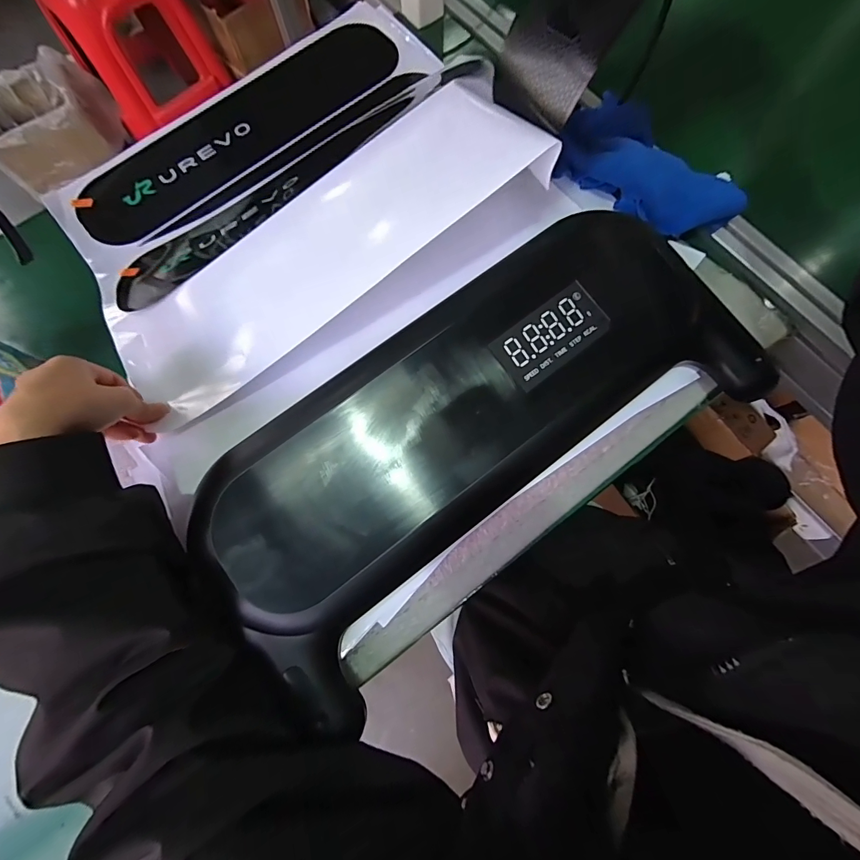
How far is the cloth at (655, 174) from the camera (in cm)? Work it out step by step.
Edges: (566, 121), (739, 215)
Physical size ~ 19.1 cm
Apparent size = sqrt((739 - 566)**2 + (215 - 121)**2) = 197 px
Focal length ~ 400 px
Distance = focal length * physical size / apparent size = 400 * 19.1 / 197 = 38.8 cm
